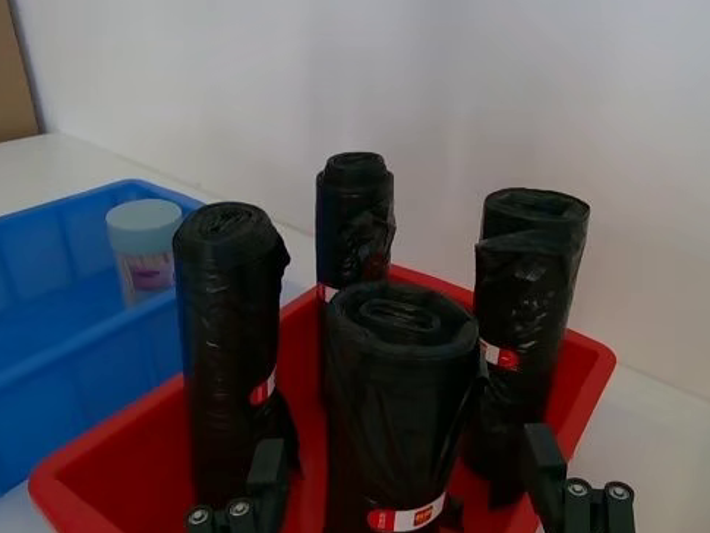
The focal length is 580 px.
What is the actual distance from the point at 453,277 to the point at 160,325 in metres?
0.24

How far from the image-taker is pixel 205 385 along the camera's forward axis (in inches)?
9.38

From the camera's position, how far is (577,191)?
0.39 m

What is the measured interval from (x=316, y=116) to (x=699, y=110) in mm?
300

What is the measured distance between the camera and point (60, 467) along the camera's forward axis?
0.23 metres

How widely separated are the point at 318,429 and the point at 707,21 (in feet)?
1.05

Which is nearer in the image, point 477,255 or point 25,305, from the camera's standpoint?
point 477,255

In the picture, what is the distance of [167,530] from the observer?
286 millimetres

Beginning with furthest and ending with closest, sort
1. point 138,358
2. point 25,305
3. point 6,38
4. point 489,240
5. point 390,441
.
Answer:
point 6,38 > point 25,305 > point 138,358 > point 489,240 > point 390,441

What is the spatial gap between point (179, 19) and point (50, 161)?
0.832 ft

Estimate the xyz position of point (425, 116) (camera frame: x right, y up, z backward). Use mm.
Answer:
(54, 115, -440)

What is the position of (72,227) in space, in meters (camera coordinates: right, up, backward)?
(-0.216, 0.030, -0.454)

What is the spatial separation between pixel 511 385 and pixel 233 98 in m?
0.41

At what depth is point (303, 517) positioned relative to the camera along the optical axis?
295mm

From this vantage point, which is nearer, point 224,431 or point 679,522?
point 224,431

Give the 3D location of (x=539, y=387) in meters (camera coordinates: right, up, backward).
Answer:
(0.091, -0.059, -0.277)

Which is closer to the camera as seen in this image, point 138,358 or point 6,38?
point 138,358

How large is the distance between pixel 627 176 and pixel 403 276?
0.16m

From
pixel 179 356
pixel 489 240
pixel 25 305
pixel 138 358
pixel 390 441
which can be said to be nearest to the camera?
pixel 390 441

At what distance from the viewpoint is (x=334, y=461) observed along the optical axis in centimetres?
19.5

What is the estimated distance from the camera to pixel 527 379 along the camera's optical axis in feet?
0.90

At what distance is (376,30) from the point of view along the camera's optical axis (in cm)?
43.7

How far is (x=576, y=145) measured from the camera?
37.6cm
